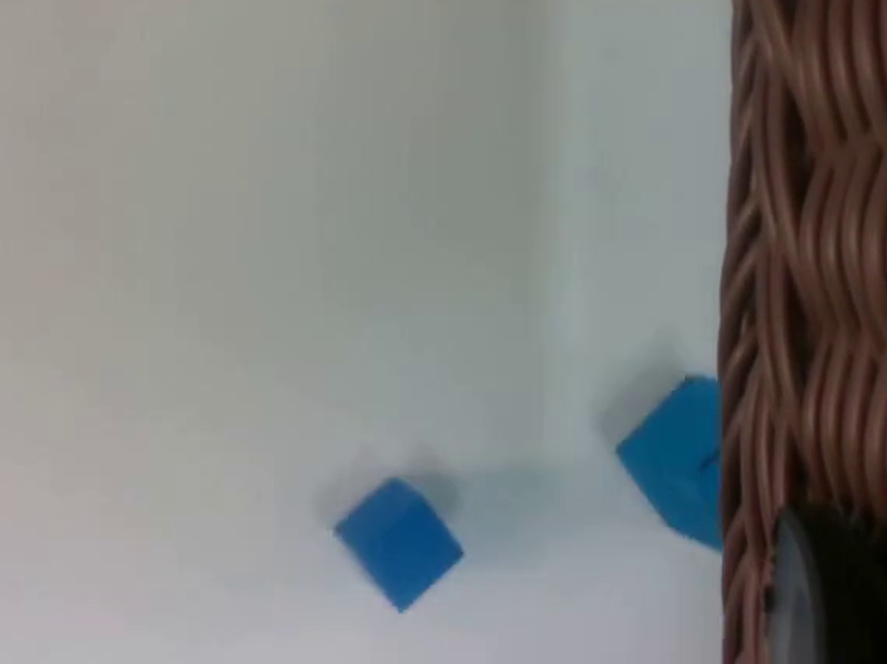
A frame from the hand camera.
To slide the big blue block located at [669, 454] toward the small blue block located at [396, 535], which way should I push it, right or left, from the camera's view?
left

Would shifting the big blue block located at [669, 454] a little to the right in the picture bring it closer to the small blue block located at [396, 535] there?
no

